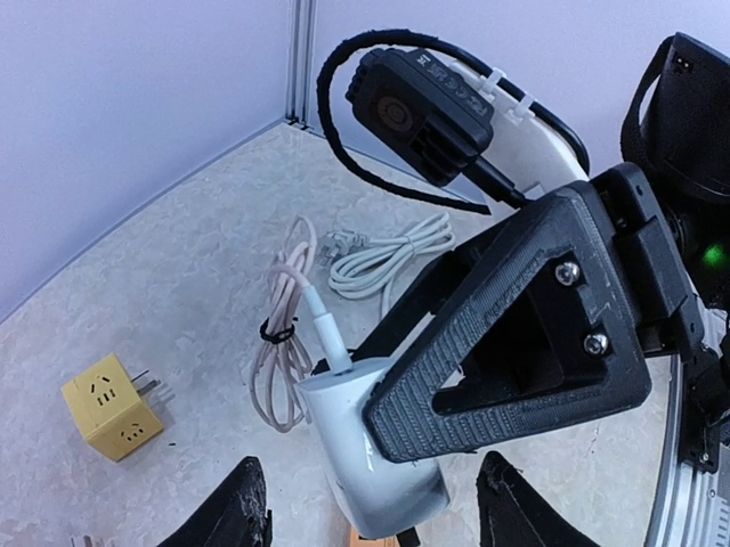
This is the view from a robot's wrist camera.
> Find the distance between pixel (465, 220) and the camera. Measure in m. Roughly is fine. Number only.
0.54
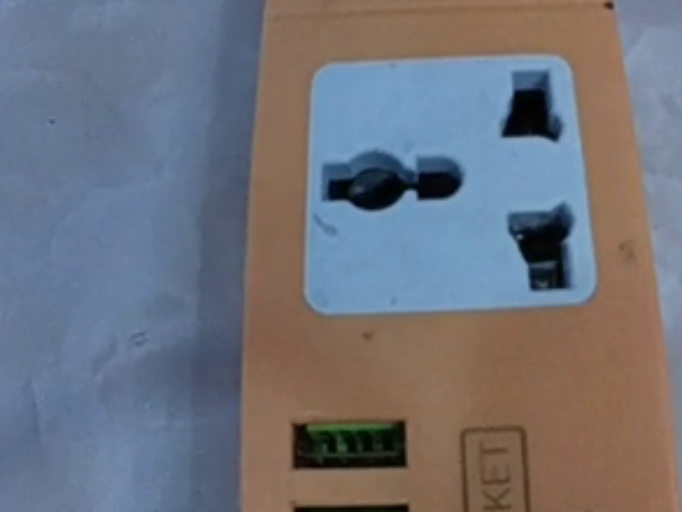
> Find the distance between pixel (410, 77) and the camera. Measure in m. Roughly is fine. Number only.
0.11
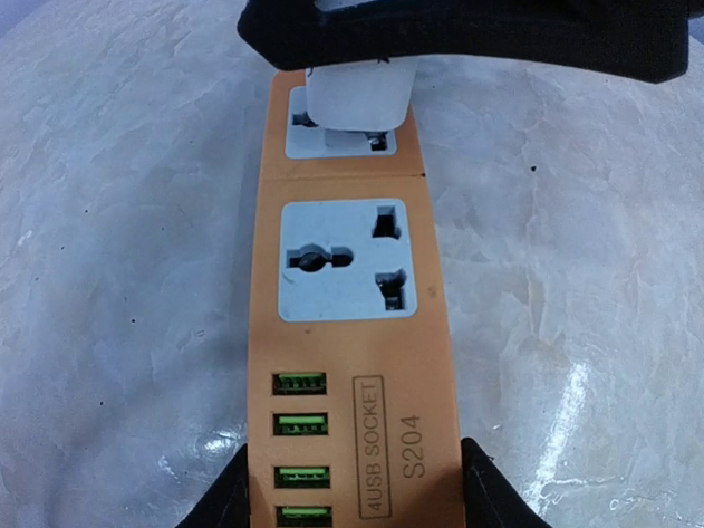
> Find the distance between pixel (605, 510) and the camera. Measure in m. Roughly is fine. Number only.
0.10
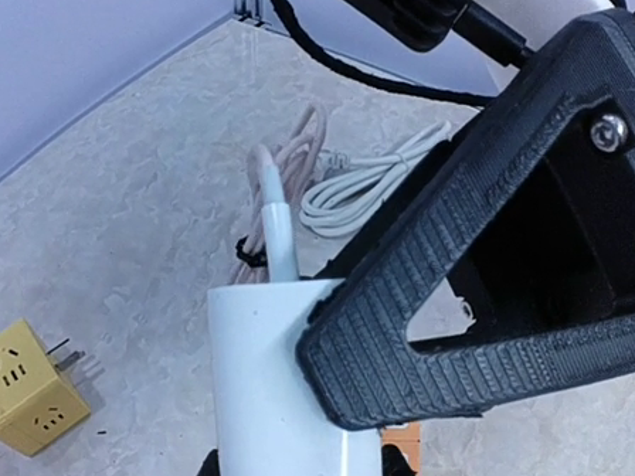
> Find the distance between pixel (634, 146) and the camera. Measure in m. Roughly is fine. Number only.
0.07
